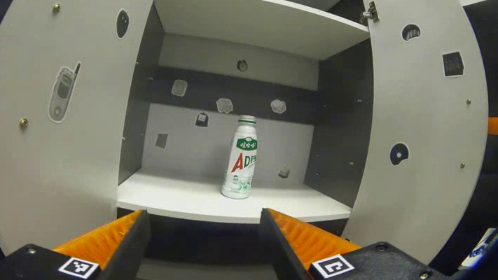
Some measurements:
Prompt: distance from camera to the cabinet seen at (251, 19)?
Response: 42.4cm

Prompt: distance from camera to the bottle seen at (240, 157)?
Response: 46.1cm

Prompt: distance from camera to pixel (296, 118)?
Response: 66.4cm

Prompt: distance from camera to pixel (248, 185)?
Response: 48.4cm

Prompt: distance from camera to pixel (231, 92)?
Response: 60.8cm

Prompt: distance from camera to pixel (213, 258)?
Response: 48.2cm

